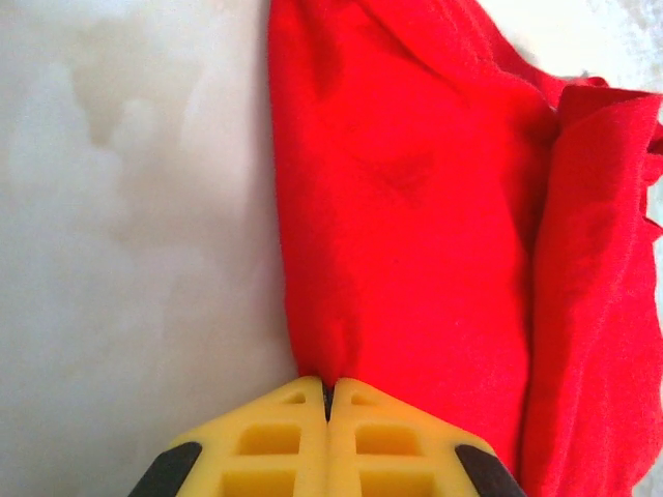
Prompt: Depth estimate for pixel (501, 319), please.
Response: 13.3 centimetres

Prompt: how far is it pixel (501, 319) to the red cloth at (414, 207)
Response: 5.2 centimetres

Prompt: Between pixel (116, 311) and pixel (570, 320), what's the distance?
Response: 13.6 centimetres

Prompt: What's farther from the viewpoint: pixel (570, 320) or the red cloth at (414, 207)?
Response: pixel (570, 320)

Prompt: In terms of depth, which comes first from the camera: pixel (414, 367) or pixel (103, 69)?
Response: pixel (103, 69)

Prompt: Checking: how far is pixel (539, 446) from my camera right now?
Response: 13.5 centimetres

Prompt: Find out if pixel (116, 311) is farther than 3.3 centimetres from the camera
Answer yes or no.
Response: yes

